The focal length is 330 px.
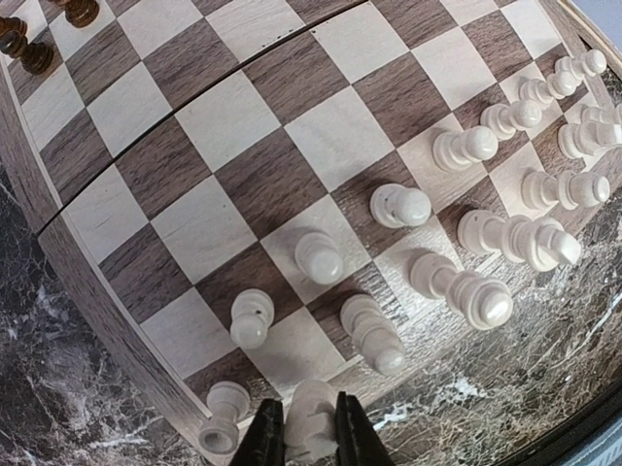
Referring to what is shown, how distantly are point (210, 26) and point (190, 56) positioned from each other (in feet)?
0.049

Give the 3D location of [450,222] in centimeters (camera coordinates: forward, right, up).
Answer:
(12.3, 5.8, 0.4)

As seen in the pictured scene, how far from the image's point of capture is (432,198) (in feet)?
0.400

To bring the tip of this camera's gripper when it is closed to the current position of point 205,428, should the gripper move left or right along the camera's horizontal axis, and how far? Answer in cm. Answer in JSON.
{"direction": "left", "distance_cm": 3.4}

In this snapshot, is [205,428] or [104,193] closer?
[205,428]

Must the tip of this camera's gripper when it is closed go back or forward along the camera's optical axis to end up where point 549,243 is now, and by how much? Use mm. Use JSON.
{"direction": "back", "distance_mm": 19}

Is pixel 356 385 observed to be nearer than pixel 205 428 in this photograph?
No

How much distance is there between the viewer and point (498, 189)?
0.404ft

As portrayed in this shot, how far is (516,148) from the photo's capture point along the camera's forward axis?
0.122 meters

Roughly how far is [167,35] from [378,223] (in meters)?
0.113

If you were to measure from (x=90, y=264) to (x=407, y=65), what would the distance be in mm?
151

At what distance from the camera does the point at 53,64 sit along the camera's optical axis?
0.109 m

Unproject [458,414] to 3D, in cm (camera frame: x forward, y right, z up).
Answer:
(15.9, 9.0, -10.4)

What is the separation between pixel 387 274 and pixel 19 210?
7.54 inches

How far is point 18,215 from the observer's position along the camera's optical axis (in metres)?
0.139

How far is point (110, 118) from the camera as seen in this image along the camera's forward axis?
11.3cm

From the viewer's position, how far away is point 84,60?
11.0 cm

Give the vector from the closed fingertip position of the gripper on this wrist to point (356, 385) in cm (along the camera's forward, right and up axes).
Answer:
(3.6, 2.0, -0.9)

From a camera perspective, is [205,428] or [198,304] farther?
[198,304]

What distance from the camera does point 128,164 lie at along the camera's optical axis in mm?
115

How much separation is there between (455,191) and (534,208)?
0.041m

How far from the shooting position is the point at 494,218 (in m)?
0.108

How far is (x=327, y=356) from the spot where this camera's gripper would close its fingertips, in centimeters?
3.5

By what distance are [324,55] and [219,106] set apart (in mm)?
44

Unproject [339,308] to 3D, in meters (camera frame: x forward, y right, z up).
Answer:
(0.124, 0.014, -0.028)
